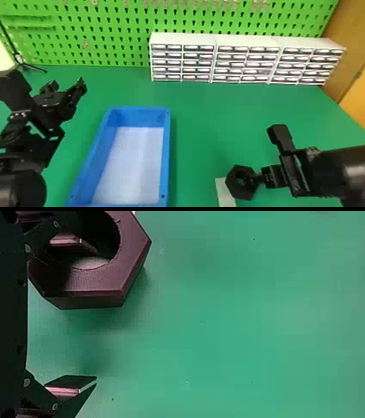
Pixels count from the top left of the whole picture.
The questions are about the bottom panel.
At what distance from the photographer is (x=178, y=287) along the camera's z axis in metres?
0.205

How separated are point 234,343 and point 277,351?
67mm

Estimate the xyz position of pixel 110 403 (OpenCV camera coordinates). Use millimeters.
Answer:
(-66, 79, 166)

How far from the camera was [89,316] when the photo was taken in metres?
0.171

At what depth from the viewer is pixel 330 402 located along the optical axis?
259 millimetres

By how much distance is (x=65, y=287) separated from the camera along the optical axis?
0.126 meters

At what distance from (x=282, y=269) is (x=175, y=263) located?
16.0 cm

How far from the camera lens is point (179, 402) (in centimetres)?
18.7

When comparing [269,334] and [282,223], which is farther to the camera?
[282,223]

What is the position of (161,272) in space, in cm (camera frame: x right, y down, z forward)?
(-2.4, -4.7, 20.0)

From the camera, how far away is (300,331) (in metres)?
0.259

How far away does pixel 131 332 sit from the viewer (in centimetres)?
18.1

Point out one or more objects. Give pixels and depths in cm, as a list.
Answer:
- nut (96, 282): 13.0 cm

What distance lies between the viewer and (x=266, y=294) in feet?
0.810

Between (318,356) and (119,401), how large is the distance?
0.886 ft

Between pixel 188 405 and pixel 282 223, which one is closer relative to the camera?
pixel 188 405

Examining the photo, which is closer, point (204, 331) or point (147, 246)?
point (147, 246)

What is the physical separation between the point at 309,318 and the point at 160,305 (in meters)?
0.221
